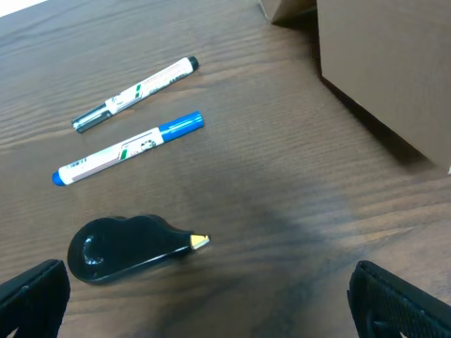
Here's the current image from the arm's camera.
Please say distance from gripper finger tip until the black correction-tape dispenser. Measure in meters. Just the number.
0.125
